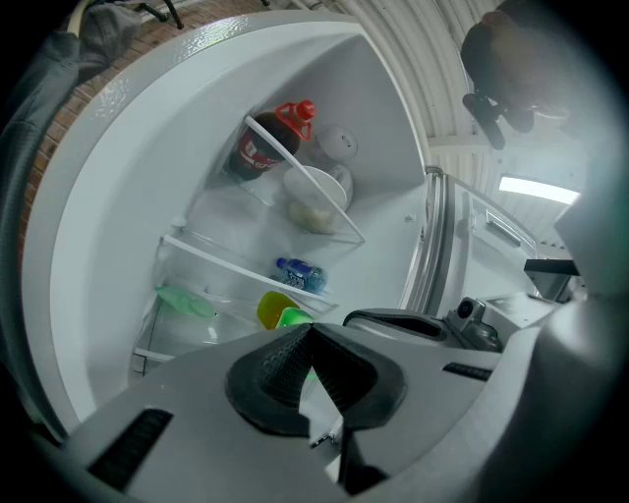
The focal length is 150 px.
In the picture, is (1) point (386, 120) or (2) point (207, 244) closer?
(1) point (386, 120)

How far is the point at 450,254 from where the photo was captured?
274 mm

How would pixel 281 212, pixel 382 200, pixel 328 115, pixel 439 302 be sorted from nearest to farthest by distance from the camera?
1. pixel 439 302
2. pixel 328 115
3. pixel 382 200
4. pixel 281 212

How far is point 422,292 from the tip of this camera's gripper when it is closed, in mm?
300

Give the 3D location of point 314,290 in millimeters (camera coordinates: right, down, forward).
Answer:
(1, 116, 438)

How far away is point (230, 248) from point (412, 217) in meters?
0.553

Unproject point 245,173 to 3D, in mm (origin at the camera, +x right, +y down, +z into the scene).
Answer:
(-183, -210, 351)

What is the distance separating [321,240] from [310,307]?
0.245 meters

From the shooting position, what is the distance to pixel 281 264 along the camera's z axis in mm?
533

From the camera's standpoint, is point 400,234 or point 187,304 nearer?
point 187,304

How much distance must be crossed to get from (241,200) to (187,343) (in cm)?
48.6

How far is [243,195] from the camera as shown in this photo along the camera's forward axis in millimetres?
437

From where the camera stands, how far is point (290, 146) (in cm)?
24.1

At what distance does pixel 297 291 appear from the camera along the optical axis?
28.2 cm

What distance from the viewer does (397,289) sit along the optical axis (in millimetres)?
332

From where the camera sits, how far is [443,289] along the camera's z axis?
0.857 feet

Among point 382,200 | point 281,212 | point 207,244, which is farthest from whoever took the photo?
point 281,212

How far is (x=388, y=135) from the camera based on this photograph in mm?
291

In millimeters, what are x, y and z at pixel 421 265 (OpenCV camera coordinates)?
(260, 34, 315)

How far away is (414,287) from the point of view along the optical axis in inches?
12.15

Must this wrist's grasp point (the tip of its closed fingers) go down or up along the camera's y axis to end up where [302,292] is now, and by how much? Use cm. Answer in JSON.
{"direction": "down", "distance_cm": 2.8}

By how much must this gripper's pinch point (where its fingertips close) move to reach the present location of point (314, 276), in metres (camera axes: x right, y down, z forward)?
(-0.004, 0.019, 0.318)

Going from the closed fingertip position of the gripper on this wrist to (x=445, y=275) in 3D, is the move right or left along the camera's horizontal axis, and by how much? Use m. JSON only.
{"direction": "right", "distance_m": 0.288}

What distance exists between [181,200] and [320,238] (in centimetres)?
44.8

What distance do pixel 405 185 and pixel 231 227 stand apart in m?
0.567

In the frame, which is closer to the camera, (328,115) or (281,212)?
(328,115)

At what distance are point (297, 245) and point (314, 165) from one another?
315 mm
